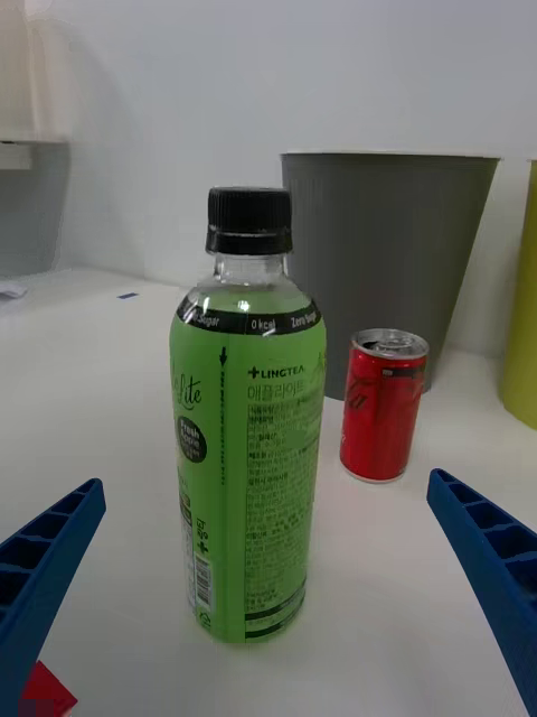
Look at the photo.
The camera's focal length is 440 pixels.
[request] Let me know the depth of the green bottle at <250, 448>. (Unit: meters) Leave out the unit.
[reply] 0.163
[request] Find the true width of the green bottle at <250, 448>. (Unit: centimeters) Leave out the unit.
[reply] 5.9
